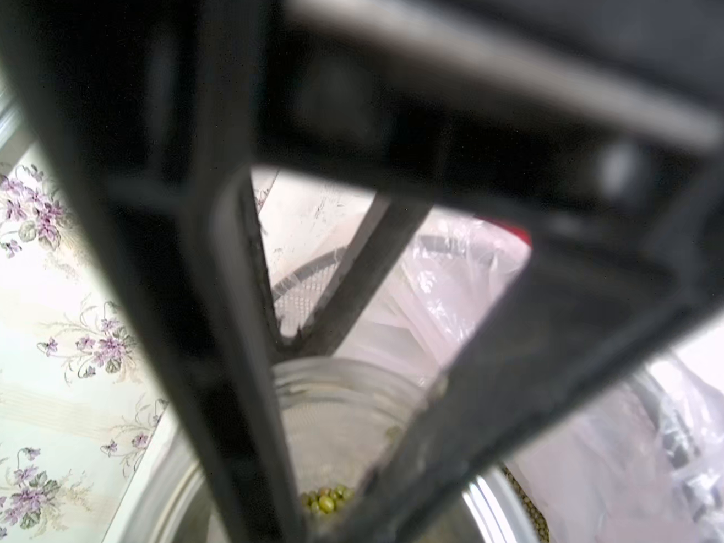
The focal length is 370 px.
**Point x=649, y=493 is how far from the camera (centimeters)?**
Depth: 12.7cm.

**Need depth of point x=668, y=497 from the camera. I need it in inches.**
4.7in from the camera.

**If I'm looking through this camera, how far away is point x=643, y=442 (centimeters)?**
I'd say 12.9cm.

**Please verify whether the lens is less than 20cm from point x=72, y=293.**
nope

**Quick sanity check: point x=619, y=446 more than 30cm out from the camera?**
nope

